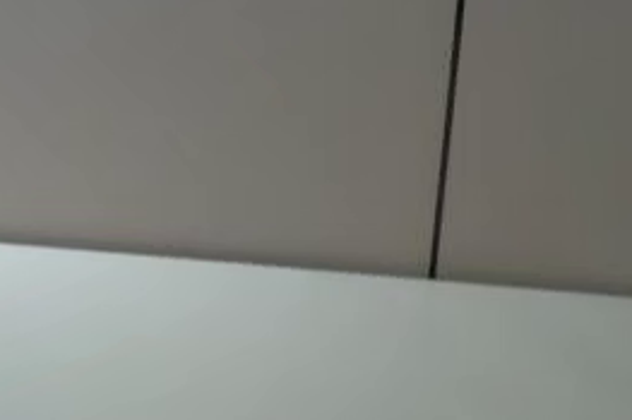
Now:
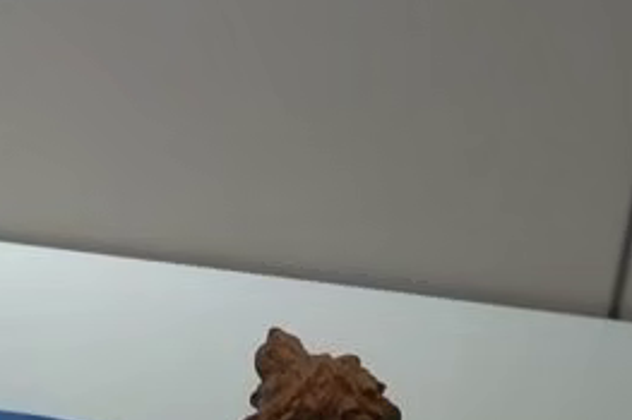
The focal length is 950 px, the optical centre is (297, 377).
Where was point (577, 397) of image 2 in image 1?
[388, 350]
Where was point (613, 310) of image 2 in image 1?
[431, 270]
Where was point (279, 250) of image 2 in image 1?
[111, 228]
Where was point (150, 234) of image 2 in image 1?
out of view
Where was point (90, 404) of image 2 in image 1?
out of view
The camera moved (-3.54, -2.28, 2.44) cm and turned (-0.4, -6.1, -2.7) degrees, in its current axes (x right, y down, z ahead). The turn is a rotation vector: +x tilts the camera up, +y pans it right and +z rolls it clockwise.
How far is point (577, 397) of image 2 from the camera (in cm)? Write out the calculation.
Same point in image 1: (388, 350)
Lens distortion: small
Without the rotation = (388, 350) rotated by (0.4, 6.1, 2.7) degrees = (493, 350)
Parallax in x = 493 − 577 = -84 px
Pixels from centre = 493 − 297 = 196 px
Depth = (focal length × move right − pixels from centre × move ahead) / parallax = (950 × (-3.54) − 196 × 2.44) / (-84) = (-3363 − 478.24) / (-84) = -3841.24 / (-84) = 45.7 cm
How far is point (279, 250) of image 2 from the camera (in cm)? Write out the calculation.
Same point in image 1: (111, 228)
Lens distortion: small
Without the rotation = (111, 228) rotated by (0.4, 6.1, 2.7) degrees = (221, 217)
Parallax in x = 221 − 279 = -58 px
Pixels from centre = 221 − 297 = -76 px
Depth = (focal length × move right − pixels from centre × move ahead) / parallax = (950 × (-3.54) − (-76) × 2.44) / (-58) = (-3363 − (-185.44)) / (-58) = -3177.56 / (-58) = 54.8 cm
